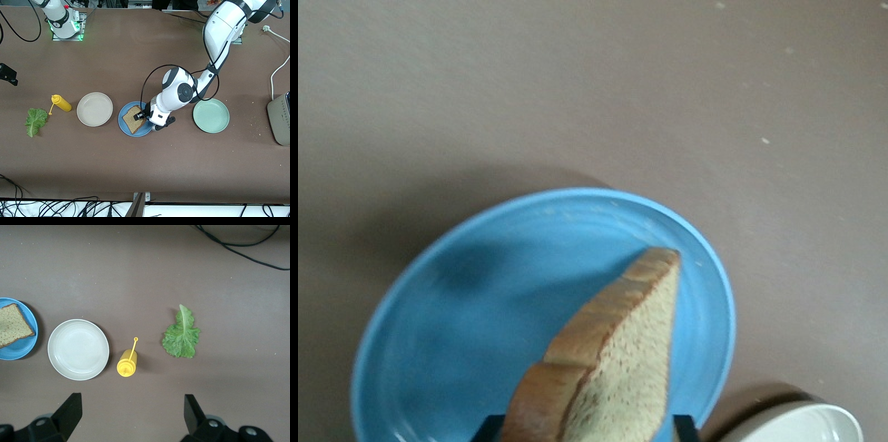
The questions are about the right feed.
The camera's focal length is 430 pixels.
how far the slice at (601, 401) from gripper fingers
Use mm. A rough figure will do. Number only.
37
